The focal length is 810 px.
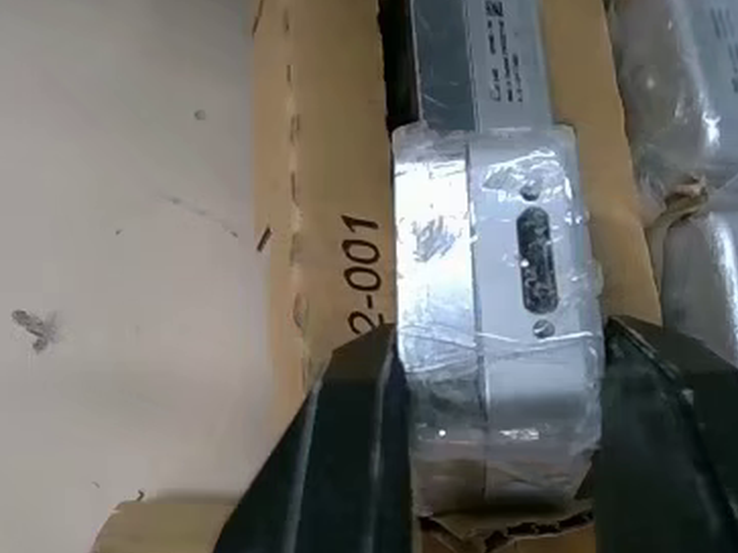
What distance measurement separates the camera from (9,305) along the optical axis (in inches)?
5.70

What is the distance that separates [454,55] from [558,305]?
53 mm

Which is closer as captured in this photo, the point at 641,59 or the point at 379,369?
the point at 379,369

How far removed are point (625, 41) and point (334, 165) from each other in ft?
0.194

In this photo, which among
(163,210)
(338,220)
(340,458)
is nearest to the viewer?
(340,458)

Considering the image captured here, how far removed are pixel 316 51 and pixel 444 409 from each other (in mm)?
68

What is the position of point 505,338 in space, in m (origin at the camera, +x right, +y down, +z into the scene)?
(0.015, 0.007, 0.085)

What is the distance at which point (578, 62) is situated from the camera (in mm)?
140

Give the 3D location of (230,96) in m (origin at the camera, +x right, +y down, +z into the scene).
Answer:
(-0.028, -0.037, 0.168)

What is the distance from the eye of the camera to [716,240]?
0.392 ft

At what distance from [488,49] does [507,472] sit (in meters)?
0.067

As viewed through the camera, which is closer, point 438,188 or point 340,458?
point 340,458

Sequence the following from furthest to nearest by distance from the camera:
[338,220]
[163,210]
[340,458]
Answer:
[163,210] > [338,220] > [340,458]

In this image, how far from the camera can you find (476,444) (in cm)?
8.5

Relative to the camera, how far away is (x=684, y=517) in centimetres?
6.3

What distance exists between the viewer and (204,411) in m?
0.144

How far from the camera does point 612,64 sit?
0.464ft

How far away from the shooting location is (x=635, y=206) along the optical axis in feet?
0.432

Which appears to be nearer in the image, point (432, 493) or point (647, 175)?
point (432, 493)

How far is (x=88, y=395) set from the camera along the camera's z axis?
0.142m

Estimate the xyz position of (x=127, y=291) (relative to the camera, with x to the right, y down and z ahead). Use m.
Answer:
(-0.044, 0.003, 0.149)

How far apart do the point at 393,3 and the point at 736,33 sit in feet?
0.194

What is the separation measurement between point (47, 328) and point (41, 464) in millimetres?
24
